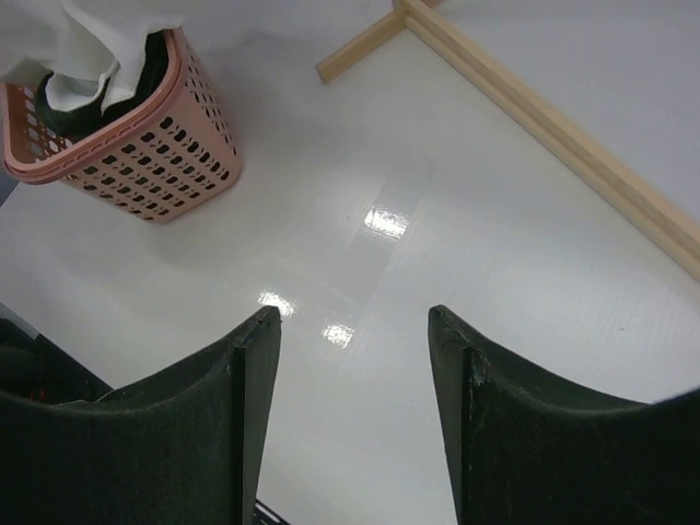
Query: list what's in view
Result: A pink basket, white and dark fabric, a light wooden frame, a white surface and two dark gripper fingers.
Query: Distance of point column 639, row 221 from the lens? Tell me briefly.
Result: 40.0 cm or so.
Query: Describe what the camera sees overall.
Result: The view looks down past two dark gripper fingers onto a mostly empty white surface. A pink perforated basket with white and dark fabric in it sits at the upper left, and a pale wooden frame lies at the upper right. A few bright reflections show near the middle.
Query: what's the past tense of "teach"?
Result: Taught
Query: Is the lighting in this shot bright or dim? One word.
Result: Dim
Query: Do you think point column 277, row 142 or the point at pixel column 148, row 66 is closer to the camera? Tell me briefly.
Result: Going with the point at pixel column 148, row 66.
